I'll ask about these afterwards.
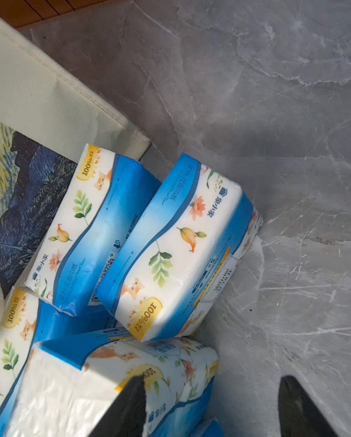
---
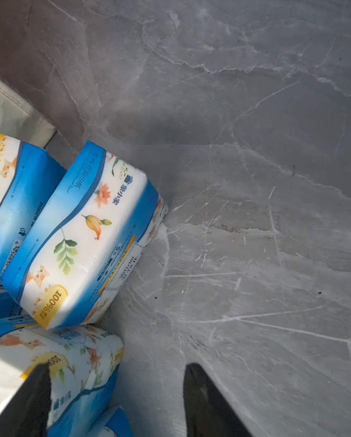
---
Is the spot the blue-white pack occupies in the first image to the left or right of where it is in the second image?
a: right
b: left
a
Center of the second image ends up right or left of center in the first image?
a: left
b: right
b
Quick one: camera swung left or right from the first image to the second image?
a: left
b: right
b
